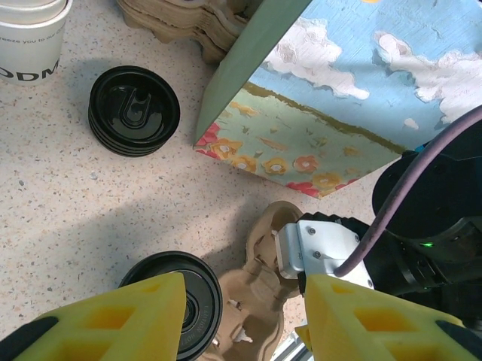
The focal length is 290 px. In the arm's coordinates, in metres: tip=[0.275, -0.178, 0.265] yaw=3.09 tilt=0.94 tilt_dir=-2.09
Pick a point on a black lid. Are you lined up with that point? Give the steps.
Black lid: at (134, 112)
Where the gripper would land, going straight down: (117, 280)
Offset right in the picture ~ -0.012 m (measured in the arm's xy plane; from this camera angle, the point appears right of the landing spot)
Offset up in the picture ~ 0.173 m
Picture right, in the arm's axes = (cos(yaw), sin(yaw)) = (cos(3.09), sin(3.09)) = (-0.999, 0.052)
Picture up, in the arm's axes = (-sin(yaw), cos(yaw)) = (-0.052, -0.999)
Move = offset right * picture right + offset up * picture up = -0.012 * (-0.999, 0.052) + 0.173 * (-0.052, -0.999) = (0.003, -0.173) m
Target = tip + move = (0.275, -0.178) + (0.003, -0.173) = (0.278, -0.351) m
Length of the move = sqrt(0.003**2 + (-0.173)**2) = 0.173 m
Lined up (within 0.02 m)? 0.173 >= 0.02, so no
